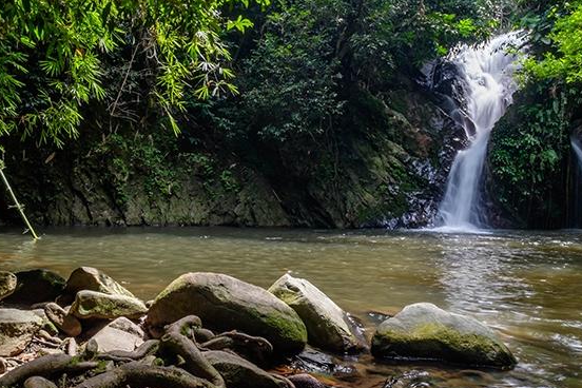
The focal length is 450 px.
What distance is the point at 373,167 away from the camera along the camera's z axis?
706 inches

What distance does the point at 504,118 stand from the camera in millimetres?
18437

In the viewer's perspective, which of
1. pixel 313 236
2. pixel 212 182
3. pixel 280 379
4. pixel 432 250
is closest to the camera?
pixel 280 379

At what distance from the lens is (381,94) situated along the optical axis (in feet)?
64.3

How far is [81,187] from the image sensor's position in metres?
14.6

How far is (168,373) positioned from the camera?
228cm

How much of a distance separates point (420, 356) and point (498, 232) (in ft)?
43.4

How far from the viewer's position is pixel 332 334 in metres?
3.74

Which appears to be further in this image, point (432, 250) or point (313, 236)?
point (313, 236)

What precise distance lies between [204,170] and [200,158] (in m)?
0.48

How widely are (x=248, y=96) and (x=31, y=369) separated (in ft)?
49.6

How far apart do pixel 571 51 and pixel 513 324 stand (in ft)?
32.5

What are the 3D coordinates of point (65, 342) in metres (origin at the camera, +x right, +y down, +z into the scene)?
(-1.63, 1.07, 3.08)

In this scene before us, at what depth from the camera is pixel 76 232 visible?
1187 cm

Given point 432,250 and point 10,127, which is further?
point 432,250

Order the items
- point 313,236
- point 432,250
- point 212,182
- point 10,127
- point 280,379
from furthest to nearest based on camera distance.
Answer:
point 212,182, point 313,236, point 432,250, point 10,127, point 280,379

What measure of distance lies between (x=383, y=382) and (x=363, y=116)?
644 inches

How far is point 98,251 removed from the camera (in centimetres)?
855

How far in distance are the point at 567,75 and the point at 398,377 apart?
1436 centimetres

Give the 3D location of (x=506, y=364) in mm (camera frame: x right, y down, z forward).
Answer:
(1598, 1280, 3556)

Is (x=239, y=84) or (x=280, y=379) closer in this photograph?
(x=280, y=379)

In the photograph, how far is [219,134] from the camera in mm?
18377

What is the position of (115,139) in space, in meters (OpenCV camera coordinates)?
(-6.22, -1.92, 15.53)
